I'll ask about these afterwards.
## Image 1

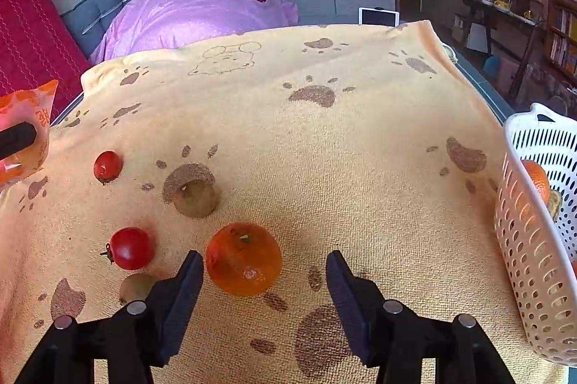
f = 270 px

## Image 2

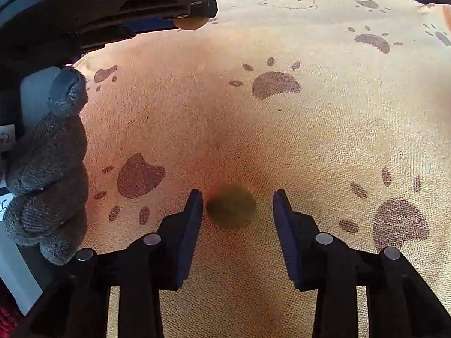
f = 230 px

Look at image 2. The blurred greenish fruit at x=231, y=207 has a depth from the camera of 142 mm.
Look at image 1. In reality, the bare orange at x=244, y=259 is 39 mm wide.
